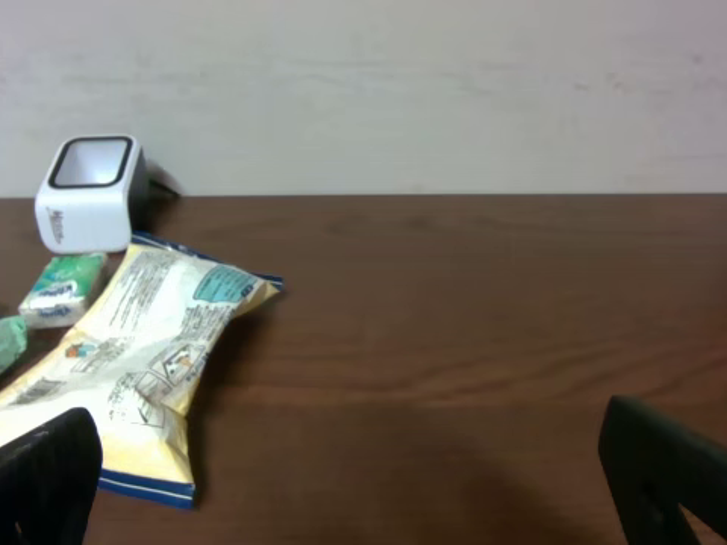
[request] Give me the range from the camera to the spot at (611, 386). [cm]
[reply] 33.7
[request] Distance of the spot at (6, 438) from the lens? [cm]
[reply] 24.2
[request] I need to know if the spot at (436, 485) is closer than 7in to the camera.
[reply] No.
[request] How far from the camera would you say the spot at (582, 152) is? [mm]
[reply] 598
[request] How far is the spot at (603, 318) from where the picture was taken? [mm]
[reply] 402
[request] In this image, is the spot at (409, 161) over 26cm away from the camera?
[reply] Yes.
